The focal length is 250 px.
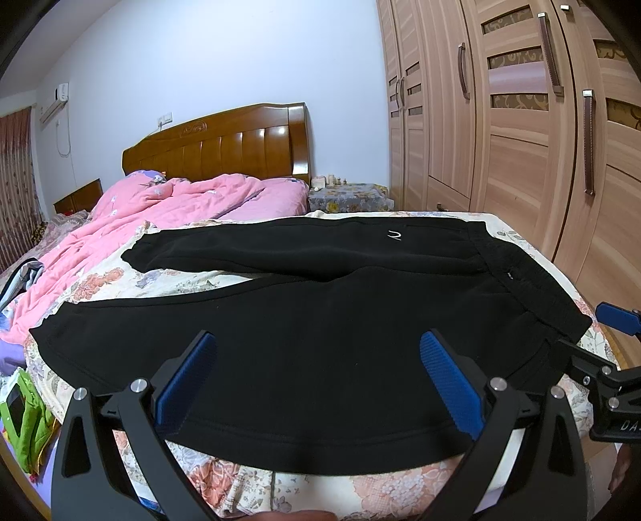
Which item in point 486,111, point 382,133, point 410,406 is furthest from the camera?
point 382,133

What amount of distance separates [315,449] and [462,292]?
0.231 m

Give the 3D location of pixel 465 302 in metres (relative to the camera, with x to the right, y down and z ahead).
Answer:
(0.164, 0.042, 0.244)

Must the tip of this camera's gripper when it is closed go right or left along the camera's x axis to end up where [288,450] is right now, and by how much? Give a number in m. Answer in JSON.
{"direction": "left", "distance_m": 0.022}

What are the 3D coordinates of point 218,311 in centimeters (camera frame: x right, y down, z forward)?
(-12.4, 5.7, 28.3)

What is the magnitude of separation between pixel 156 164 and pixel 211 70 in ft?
3.080

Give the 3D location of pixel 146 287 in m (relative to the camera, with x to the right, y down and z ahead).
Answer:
(-0.324, 0.043, 0.382)

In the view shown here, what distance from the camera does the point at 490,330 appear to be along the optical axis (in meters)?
0.200

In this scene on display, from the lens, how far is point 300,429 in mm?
154

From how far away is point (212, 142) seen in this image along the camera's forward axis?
1.639m

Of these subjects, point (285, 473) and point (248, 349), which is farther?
point (248, 349)

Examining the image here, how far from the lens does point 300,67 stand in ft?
4.756

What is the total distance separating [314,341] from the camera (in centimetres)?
23.0

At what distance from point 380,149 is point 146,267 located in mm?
1788

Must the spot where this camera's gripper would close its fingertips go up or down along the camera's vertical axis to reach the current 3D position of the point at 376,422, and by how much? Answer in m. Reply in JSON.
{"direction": "down", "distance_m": 0.081}

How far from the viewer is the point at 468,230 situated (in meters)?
0.406

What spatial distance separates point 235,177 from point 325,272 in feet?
4.606

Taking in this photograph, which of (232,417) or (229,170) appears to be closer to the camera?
(232,417)

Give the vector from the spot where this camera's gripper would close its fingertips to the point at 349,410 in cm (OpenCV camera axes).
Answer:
(2.3, 7.6, 3.5)

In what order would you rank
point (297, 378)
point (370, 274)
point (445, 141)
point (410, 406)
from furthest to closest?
1. point (445, 141)
2. point (370, 274)
3. point (297, 378)
4. point (410, 406)

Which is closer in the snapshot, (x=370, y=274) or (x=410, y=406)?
(x=410, y=406)

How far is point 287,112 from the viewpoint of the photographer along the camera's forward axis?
1.571 meters

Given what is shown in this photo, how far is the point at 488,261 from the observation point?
30.3 cm

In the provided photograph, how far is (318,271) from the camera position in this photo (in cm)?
32.4

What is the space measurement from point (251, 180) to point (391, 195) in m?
1.038

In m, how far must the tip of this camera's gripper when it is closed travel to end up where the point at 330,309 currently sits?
0.130

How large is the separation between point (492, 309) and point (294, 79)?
197.7 centimetres
